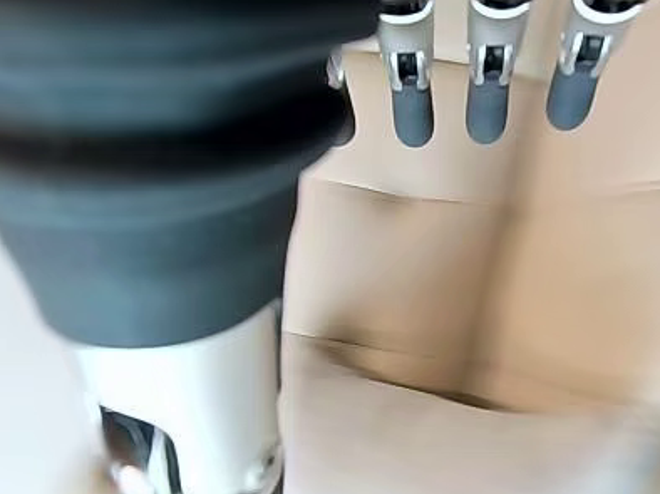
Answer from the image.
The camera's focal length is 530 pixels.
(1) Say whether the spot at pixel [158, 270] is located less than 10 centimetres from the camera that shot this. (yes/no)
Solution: yes
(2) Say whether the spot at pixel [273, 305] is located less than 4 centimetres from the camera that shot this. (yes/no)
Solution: no
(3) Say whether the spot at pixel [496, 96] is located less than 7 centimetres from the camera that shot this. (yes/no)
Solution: no
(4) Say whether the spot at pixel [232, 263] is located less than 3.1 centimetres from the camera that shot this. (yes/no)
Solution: no
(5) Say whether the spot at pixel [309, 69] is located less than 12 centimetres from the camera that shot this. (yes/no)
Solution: yes
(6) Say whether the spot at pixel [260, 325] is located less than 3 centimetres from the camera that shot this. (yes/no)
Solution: no
